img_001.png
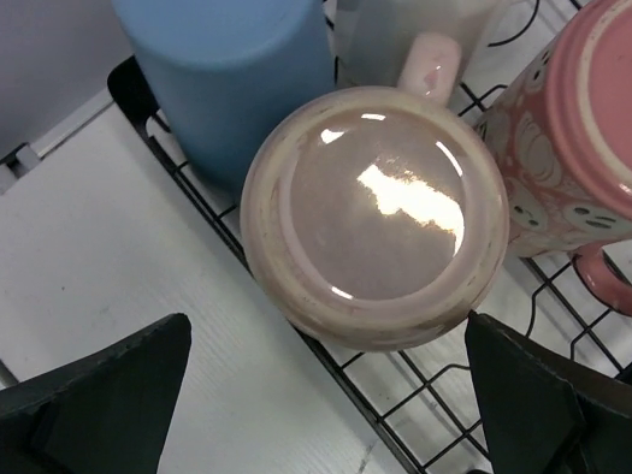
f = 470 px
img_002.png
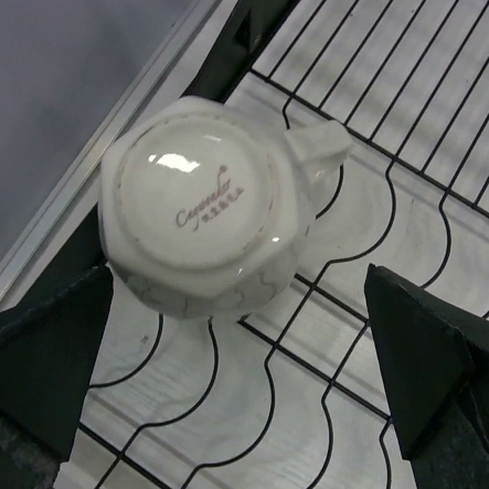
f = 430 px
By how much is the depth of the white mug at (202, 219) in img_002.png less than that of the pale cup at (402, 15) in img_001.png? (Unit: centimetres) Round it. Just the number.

7

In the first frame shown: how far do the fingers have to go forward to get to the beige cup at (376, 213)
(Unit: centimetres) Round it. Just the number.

2

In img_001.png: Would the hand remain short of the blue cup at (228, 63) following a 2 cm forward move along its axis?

yes

